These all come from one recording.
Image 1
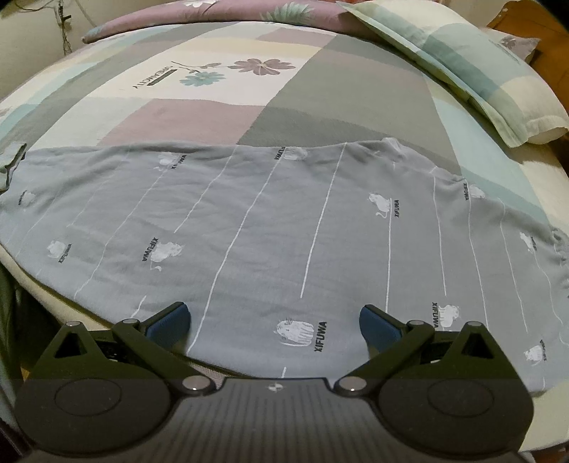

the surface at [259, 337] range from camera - 14.1 centimeters
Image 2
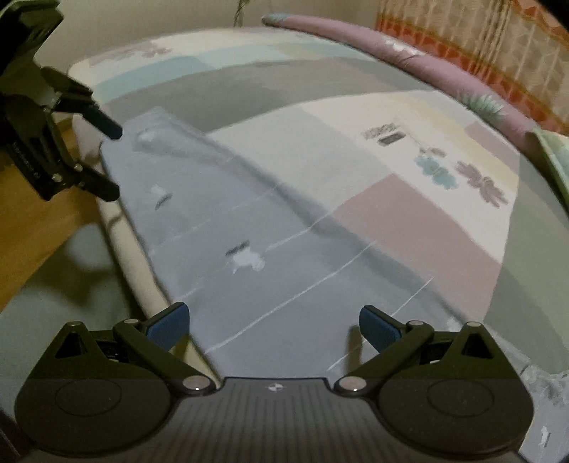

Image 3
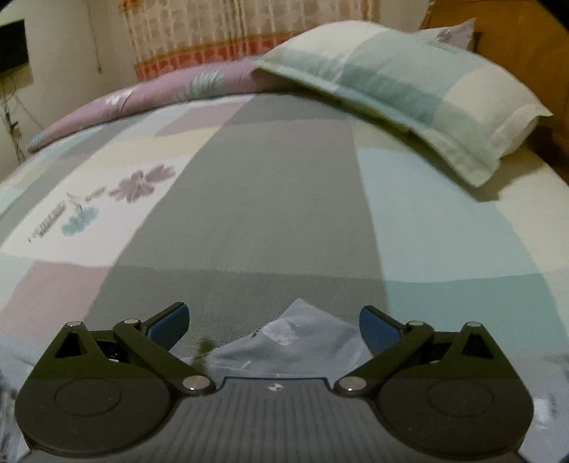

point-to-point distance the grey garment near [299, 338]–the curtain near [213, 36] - 249.7 centimeters
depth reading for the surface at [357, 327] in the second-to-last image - 16.2 centimeters
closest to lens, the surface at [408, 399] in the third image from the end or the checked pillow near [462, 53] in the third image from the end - The surface at [408, 399] in the third image from the end
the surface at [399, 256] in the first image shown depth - 17.5 centimeters
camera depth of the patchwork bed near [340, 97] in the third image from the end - 32.1 centimeters
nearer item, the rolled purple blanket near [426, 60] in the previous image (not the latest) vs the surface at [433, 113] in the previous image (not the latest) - The surface at [433, 113] in the previous image (not the latest)
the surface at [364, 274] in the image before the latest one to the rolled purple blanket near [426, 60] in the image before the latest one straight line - 94.4 centimeters
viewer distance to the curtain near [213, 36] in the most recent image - 171.9 centimeters
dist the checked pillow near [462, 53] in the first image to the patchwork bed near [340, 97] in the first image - 37.4 centimeters
